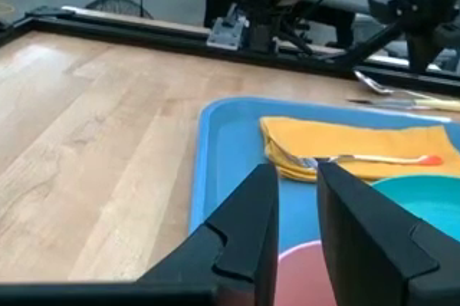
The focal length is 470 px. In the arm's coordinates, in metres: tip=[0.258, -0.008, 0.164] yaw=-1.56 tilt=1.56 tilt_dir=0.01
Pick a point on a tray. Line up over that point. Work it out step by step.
Tray: at (235, 147)
Going straight down, the gripper lands: below the picture
Offset right in the picture ≈ 0.000 m
Offset up in the picture ≈ 0.344 m
Picture right, in the arm's axes = (cos(yaw), sin(yaw)) = (cos(-1.56), sin(-1.56)) = (0.011, -1.000)
Picture up, in the arm's axes = (-sin(yaw), cos(yaw)) = (1.000, 0.011)
Move = offset right × picture right + offset up × picture up = 0.000 × (0.011, -1.000) + 0.344 × (1.000, 0.011) = (0.344, 0.004) m
New position = tip + move = (0.258, -0.008) + (0.344, 0.004) = (0.602, -0.004) m
Length of the move = √(0.344² + 0.004²) = 0.344 m
Lined up before moving (within 0.02 m)? 0.344 ≥ 0.02, so no
